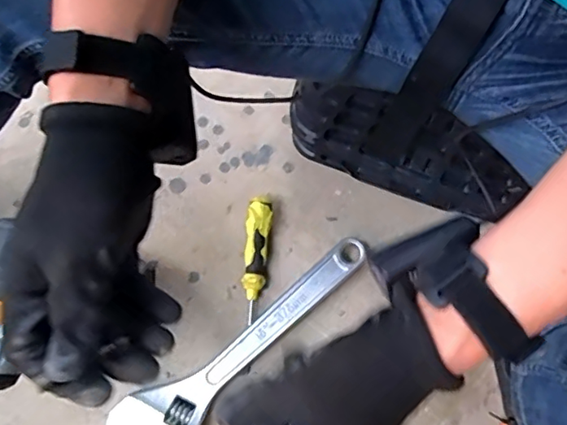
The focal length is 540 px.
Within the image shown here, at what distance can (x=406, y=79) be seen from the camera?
0.41 m

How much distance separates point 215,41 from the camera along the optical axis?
0.40 metres

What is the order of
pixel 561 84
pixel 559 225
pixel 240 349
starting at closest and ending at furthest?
1. pixel 559 225
2. pixel 561 84
3. pixel 240 349

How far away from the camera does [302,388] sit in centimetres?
28.0

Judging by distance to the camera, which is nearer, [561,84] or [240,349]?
[561,84]

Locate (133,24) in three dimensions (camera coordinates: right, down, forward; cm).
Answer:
(-8.0, -10.1, 29.7)

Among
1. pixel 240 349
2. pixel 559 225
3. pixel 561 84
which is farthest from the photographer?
pixel 240 349

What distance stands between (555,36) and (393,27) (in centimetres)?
11.3

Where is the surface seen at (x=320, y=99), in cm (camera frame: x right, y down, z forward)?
(4.2, -12.0, 57.2)

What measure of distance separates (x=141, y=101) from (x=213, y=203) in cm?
38.7

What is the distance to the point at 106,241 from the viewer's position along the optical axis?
10.73 inches

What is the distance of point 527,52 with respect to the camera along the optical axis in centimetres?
34.3

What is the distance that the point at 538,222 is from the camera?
0.27 metres

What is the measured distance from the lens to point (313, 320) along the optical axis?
64.5 cm

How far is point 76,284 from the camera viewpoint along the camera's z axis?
0.878ft

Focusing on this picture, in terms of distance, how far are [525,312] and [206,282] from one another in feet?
1.50

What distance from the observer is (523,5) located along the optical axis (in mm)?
317

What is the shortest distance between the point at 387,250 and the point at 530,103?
14.9 cm

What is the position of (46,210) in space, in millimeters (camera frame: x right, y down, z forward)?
(-113, -1, 269)

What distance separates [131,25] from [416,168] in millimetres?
379

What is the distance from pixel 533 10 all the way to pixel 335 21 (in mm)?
140

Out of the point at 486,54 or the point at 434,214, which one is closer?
the point at 486,54

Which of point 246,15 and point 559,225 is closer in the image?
point 559,225
